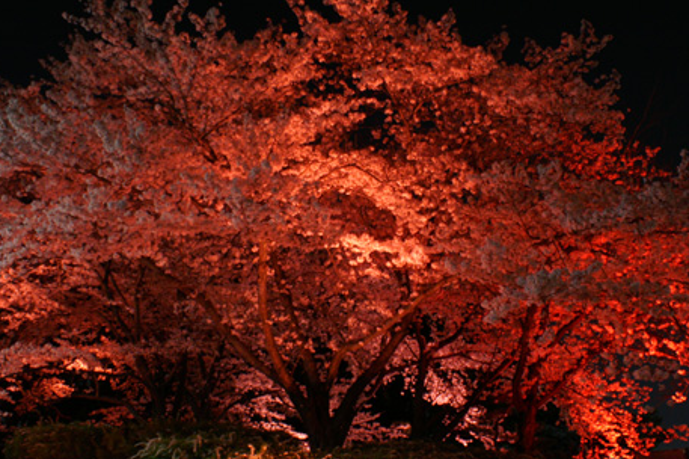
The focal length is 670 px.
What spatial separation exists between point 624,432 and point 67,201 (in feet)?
42.7

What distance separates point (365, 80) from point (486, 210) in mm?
2965

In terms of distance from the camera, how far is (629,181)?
436 inches

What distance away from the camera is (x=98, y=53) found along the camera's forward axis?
38.9 feet

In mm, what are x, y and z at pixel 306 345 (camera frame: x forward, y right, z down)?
(11505, -642, 1972)

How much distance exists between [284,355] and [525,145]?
23.5 feet

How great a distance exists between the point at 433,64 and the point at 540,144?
254 cm

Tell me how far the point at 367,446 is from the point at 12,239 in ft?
19.2

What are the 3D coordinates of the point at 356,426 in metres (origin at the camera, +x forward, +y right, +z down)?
(20.98, 0.38, 6.13)

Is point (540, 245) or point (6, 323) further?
point (6, 323)

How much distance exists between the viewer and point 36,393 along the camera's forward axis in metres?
17.0

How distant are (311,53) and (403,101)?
184 centimetres

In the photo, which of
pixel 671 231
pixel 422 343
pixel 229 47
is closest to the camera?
pixel 671 231

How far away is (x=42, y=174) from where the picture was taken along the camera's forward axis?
35.2 ft

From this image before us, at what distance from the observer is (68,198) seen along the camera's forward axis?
887cm

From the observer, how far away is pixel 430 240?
37.7 ft

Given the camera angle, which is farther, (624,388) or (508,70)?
(624,388)

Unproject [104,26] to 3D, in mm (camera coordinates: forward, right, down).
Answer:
(11236, -4023, -3407)

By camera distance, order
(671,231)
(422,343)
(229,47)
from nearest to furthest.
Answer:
(671,231), (229,47), (422,343)

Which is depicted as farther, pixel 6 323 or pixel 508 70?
pixel 6 323

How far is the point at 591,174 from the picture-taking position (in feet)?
40.8

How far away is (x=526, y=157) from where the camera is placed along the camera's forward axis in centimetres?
1233

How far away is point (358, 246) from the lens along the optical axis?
10.5m
